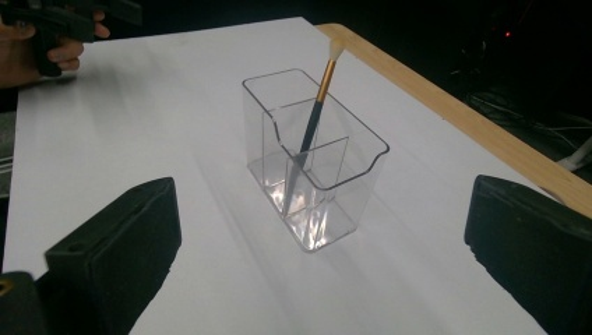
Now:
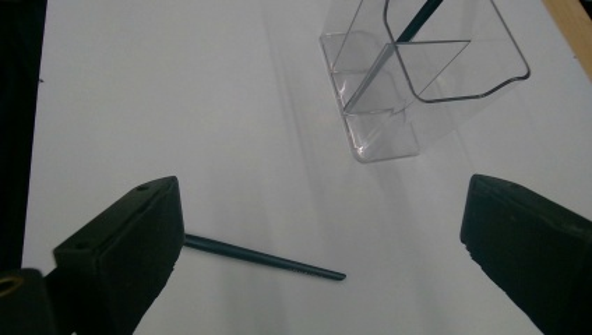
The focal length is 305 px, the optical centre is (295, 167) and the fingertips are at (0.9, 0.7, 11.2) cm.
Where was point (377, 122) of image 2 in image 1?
[312, 214]
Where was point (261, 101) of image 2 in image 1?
[211, 230]
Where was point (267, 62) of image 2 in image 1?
[208, 197]
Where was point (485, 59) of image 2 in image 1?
[361, 146]
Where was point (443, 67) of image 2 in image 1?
[341, 159]
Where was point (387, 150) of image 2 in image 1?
[329, 234]
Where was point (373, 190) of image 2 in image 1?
[329, 273]
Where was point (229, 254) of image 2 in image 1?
out of view
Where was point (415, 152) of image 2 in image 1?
[352, 228]
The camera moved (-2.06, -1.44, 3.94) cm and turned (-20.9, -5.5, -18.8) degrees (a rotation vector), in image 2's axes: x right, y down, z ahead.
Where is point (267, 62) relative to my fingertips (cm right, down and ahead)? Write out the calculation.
In image 1: (208, 197)
Lens distortion: small
Without the rotation = (208, 197) rotated by (20.9, 5.5, 18.8) degrees = (249, 60)
Disparity in x = 249 − 267 = -18 px
Pixels from centre = 249 − 295 = -46 px
Depth = (focal length × move right − pixels from centre × move ahead) / disparity = (305 × (-2.06) − (-46) × 3.94) / (-18) = (-628.3 − (-181.24)) / (-18) = -447.06 / (-18) = 24.8 cm
Right of the camera = (x − centre x) × depth / focal length = (267 − 295) × 24.8 / 305 = -2.3 cm
Down from the camera = (y − centre y) × depth / focal length = (62 − 167) × 24.8 / 305 = -8.5 cm
From the fingertips = (right, down, depth) − fingertips = (-2.3, -8.5, 24.8) − (0.9, 0.7, 11.2) = (-3.2, -9.2, 13.6) cm
Would closing now pinch that exact spot? no
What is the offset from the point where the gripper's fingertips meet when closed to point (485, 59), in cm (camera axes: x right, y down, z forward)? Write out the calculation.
In image 1: (361, 146)
Lens distortion: small
Without the rotation = (361, 146) rotated by (20.9, 5.5, 18.8) degrees = (422, 57)
Disparity in x = 422 − 485 = -63 px
Pixels from centre = 422 − 295 = 127 px
Depth = (focal length × move right − pixels from centre × move ahead) / disparity = (305 × (-2.06) − 127 × 3.94) / (-63) = (-628.3 − 500.38) / (-63) = -1128.68 / (-63) = 17.9 cm
Right of the camera ≈ 11.3 cm
Down from the camera ≈ -6.4 cm
From the fingertips = (right, down, depth) − fingertips = (11.3, -6.4, 17.9) − (0.9, 0.7, 11.2) = (10.4, -7.1, 6.7) cm
Would closing now pinch that exact spot? no
